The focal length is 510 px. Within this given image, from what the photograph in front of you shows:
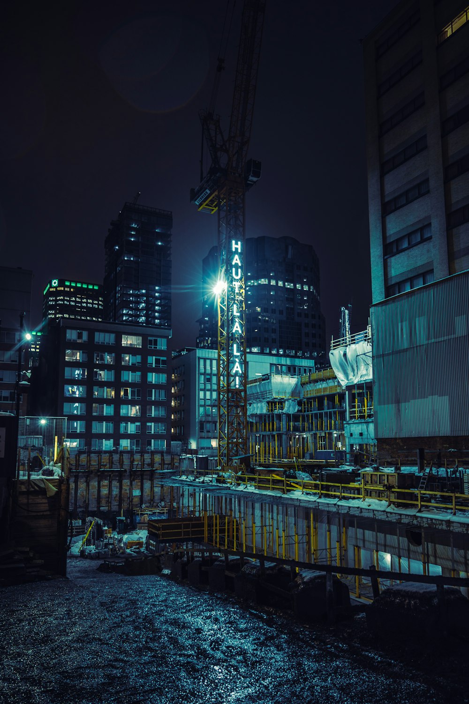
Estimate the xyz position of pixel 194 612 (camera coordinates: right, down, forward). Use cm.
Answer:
(-83, 548, 1066)

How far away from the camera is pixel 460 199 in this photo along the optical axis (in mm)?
35719

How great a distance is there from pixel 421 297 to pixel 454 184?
859cm

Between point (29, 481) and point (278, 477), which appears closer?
point (29, 481)

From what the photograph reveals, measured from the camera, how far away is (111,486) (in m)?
57.0

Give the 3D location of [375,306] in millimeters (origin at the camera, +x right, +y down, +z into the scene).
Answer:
(11170, -3643, 40219)

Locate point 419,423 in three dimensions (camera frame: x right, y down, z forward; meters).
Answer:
(12.63, 4.90, 34.62)

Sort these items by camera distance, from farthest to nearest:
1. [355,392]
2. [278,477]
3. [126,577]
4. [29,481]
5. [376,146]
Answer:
[355,392] > [376,146] > [278,477] > [29,481] > [126,577]

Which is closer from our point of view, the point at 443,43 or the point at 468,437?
the point at 468,437

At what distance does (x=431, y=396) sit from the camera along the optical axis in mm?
33812

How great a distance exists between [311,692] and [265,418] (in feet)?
232

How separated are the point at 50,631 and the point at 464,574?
13309mm

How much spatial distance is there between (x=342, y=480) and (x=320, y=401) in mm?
42494

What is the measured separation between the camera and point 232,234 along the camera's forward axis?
203 feet

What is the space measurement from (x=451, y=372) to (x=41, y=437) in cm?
2871

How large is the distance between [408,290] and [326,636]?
34046 millimetres

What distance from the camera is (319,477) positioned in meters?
30.8

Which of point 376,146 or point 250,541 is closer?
point 250,541

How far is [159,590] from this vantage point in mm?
13695

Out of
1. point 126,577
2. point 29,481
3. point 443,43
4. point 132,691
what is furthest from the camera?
point 443,43

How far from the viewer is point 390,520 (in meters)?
19.8

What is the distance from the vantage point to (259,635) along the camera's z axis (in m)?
8.82

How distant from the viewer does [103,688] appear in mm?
7039
